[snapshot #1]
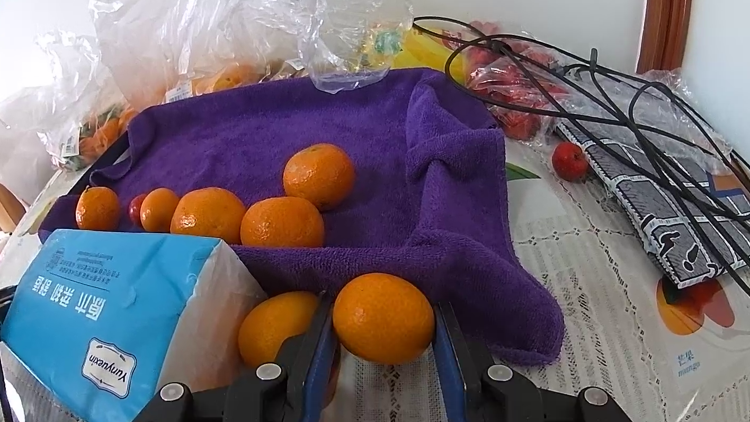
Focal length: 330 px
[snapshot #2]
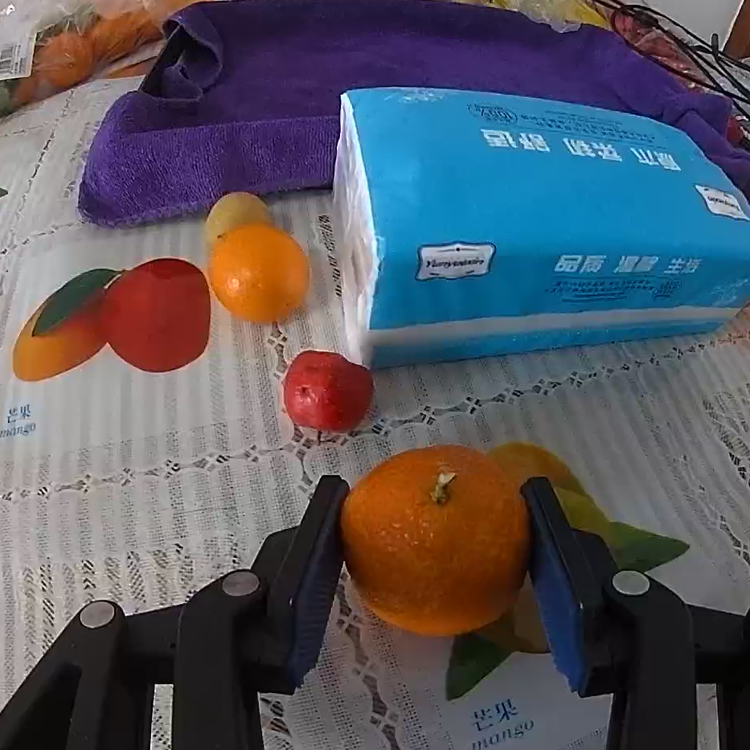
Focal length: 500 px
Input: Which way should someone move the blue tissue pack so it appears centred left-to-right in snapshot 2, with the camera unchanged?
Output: left
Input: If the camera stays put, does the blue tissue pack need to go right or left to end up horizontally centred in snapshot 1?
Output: right
